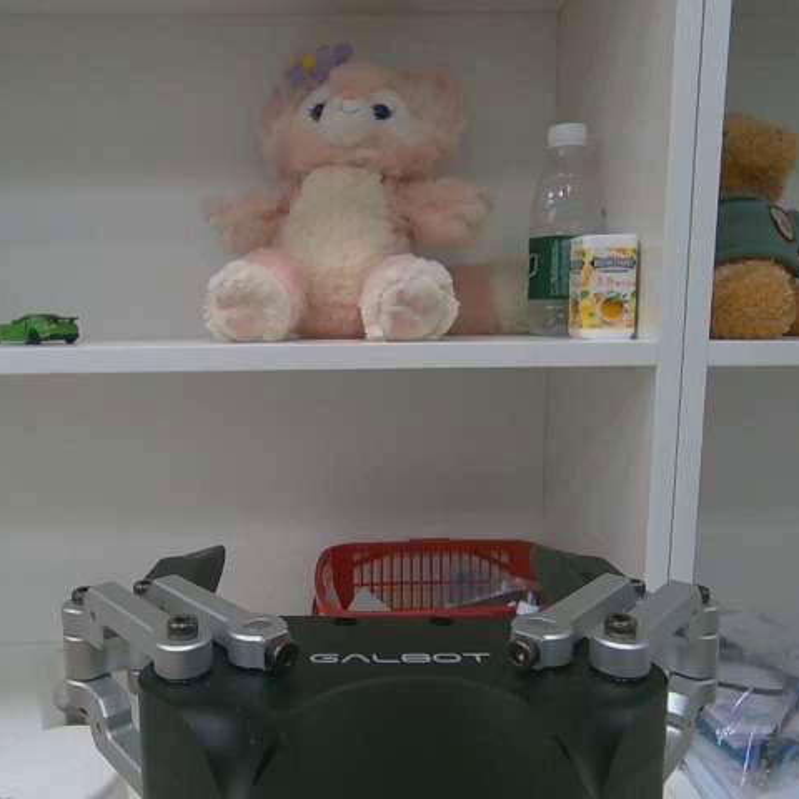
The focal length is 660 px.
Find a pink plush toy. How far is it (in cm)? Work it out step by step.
Pixel: (355, 133)
Edges: (250, 193), (481, 193)
Span in the image = 481 − 250 = 231 px
Real span ≈ 20.4 cm
Depth = focal length × real span / span in the image = 660 × 20.4 / 231 = 58.3 cm
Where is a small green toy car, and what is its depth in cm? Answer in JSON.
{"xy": [37, 328], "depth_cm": 51.5}
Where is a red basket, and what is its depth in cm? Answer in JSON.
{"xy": [421, 578], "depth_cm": 72.9}
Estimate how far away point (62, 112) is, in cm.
66.2
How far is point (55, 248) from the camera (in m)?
0.68
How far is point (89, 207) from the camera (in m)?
0.68
